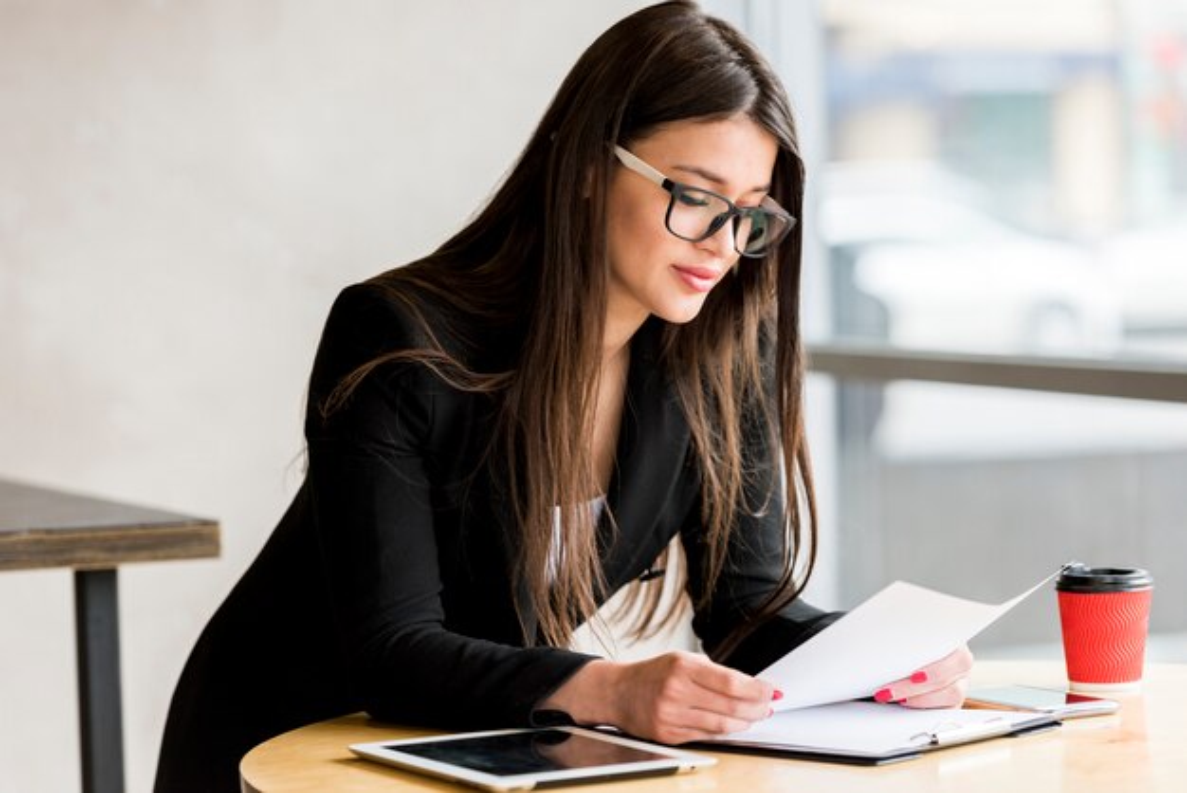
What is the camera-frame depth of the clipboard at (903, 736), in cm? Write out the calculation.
Edge pixels: (704, 745), (1058, 720)
Actual span parallel to the image plane: about 32.1 cm
Span in the image = sqrt((1058 - 704)^2 + (745 - 720)^2) = 355 px
Focal length: about 3310 px
Distance = focal length * actual span / span in the image = 3310 * 32.1 / 355 = 299.3 cm
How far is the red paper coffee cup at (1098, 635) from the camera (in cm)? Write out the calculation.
Edge pixels: (1102, 567), (1102, 691)
Actual span parallel to the image plane: about 11.9 cm
Span in the image = 691 - 567 = 124 px
Distance = focal length * actual span / span in the image = 3310 * 11.9 / 124 = 317.7 cm
